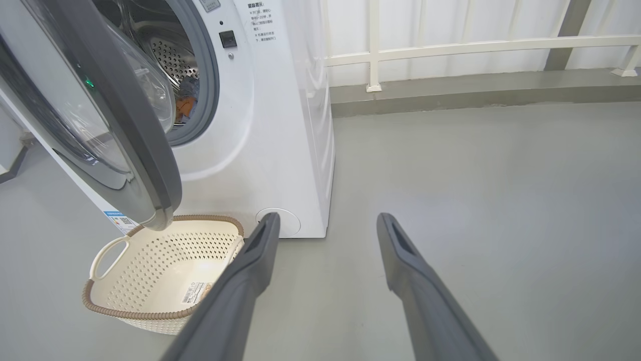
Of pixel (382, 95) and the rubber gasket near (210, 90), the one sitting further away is pixel (382, 95).
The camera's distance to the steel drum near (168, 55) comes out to 0.671m.
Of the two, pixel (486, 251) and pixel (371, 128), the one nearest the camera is pixel (486, 251).
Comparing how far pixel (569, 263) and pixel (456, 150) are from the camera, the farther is pixel (456, 150).
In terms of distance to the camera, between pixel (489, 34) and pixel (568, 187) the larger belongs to pixel (489, 34).
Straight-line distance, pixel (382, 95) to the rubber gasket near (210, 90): 0.882m.
